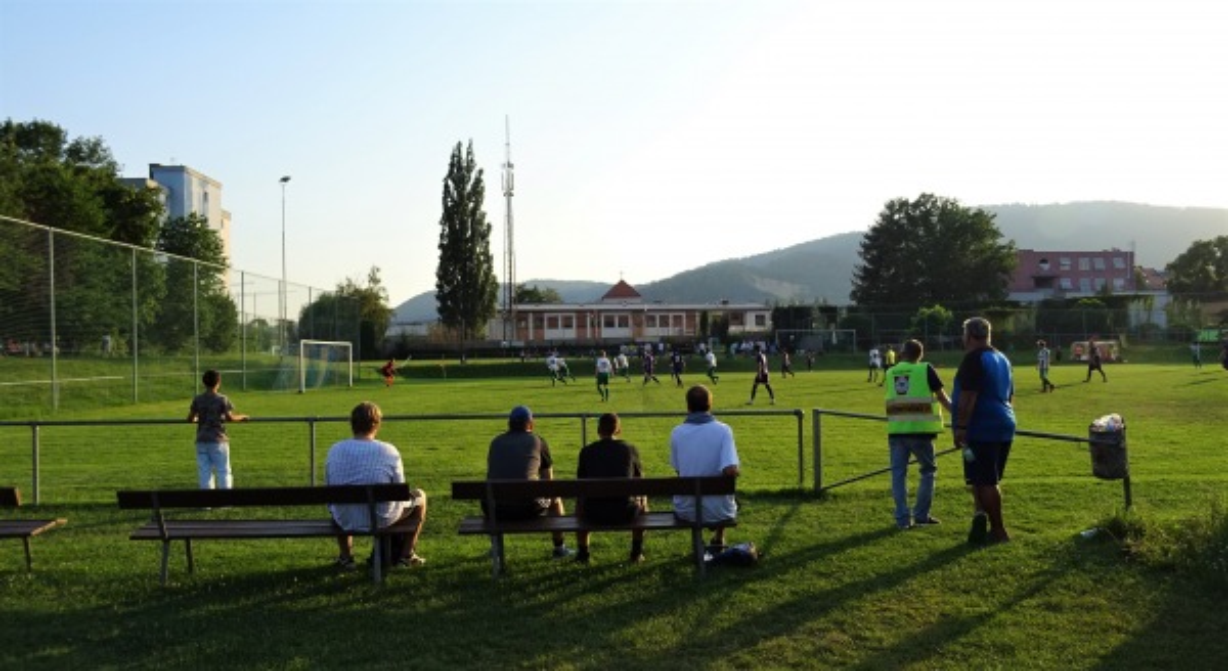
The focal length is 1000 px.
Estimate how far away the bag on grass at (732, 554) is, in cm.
767.2
